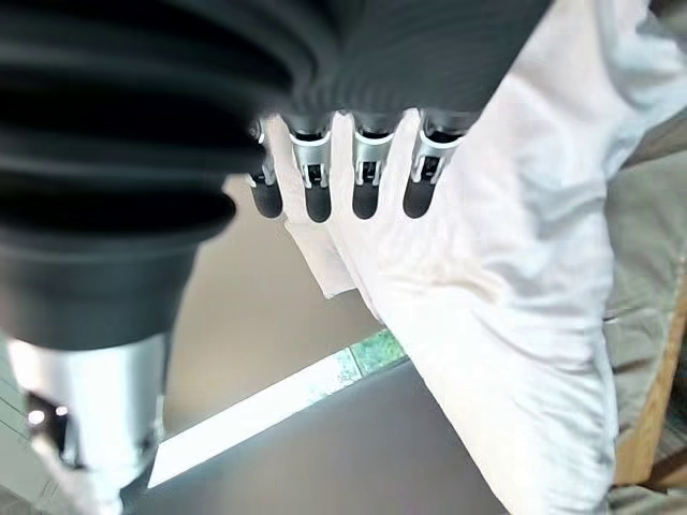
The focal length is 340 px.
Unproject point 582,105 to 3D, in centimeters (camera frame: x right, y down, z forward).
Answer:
(20.6, -13.6, 27.4)

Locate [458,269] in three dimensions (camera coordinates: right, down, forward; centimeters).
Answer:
(16.6, -0.5, 42.8)

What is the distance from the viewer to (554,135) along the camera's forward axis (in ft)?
0.970

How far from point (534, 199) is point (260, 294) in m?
1.052

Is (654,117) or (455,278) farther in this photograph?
(455,278)

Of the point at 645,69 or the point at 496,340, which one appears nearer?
the point at 645,69

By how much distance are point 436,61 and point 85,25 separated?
5.7cm

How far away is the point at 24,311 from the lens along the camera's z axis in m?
0.073

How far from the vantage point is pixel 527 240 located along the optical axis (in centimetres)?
36.2

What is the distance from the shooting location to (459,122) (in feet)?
0.313

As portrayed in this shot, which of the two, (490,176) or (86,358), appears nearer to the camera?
(86,358)

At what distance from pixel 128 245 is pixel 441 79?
7.1 cm

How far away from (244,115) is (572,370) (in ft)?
1.538

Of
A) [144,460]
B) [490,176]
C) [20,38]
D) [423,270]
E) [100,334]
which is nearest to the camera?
[20,38]

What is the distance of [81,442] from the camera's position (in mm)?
109

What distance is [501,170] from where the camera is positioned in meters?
0.330

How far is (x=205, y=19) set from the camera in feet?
0.150

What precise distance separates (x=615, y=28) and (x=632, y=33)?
14 millimetres

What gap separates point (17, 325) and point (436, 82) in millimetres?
106

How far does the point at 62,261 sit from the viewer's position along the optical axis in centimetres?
6.3

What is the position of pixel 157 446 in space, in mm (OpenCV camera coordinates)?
(-67, 68, 134)

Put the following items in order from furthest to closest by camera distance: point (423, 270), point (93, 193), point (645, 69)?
point (423, 270)
point (645, 69)
point (93, 193)

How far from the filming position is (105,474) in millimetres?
121
